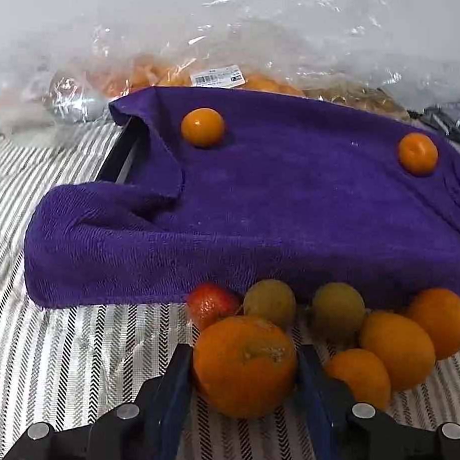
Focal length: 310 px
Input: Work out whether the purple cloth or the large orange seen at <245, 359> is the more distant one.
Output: purple cloth
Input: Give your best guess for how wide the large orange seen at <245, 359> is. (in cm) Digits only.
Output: 3.6
